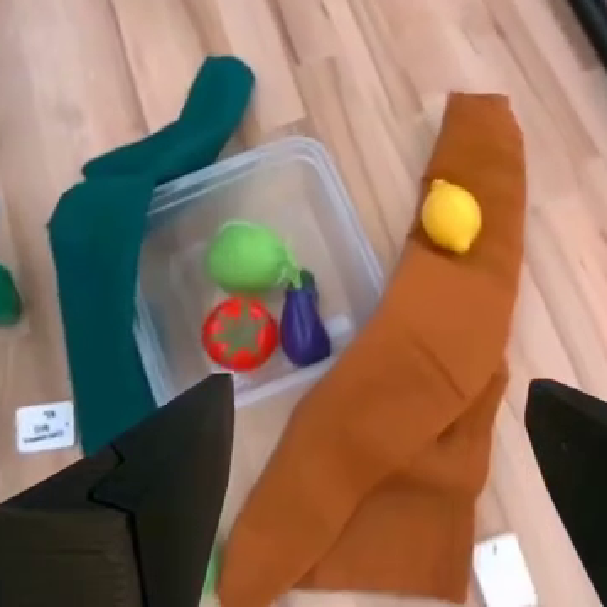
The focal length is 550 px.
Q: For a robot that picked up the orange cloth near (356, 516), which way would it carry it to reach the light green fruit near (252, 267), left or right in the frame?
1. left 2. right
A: 1. left
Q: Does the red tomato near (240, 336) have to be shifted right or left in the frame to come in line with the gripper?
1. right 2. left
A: 1. right
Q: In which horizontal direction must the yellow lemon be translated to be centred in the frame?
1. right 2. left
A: 2. left
